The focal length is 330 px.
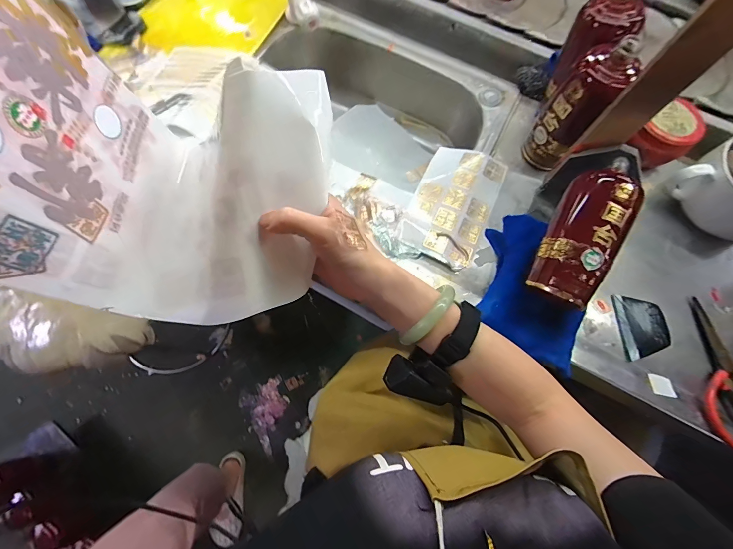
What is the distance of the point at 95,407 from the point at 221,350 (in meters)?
0.423

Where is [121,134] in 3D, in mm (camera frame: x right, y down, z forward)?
(-226, -129, 306)

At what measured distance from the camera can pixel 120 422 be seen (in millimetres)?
1055

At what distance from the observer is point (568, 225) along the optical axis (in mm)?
388

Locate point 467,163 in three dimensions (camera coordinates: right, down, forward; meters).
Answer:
(0.167, -0.184, 0.547)

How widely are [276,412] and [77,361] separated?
0.568m

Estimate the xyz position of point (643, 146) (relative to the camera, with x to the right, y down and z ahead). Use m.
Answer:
(0.454, -0.210, 0.544)

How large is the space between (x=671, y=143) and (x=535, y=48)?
0.899 feet

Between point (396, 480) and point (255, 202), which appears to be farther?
point (255, 202)

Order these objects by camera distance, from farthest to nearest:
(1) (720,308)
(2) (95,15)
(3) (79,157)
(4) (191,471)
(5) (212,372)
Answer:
1. (5) (212,372)
2. (4) (191,471)
3. (2) (95,15)
4. (1) (720,308)
5. (3) (79,157)

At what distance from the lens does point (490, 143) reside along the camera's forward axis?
0.563 meters

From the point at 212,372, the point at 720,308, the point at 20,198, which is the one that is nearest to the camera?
the point at 20,198

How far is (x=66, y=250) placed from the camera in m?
0.263

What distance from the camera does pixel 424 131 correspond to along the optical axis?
0.710m

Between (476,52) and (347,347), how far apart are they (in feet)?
2.864

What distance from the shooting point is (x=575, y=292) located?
1.278ft

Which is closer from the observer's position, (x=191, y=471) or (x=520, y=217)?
(x=520, y=217)

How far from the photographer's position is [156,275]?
0.352 meters

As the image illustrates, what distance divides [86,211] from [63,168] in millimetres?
36

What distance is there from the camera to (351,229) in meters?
0.287

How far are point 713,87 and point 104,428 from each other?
1708mm

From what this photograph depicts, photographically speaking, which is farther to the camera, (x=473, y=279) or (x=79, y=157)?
(x=473, y=279)

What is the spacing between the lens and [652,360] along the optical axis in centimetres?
45.8
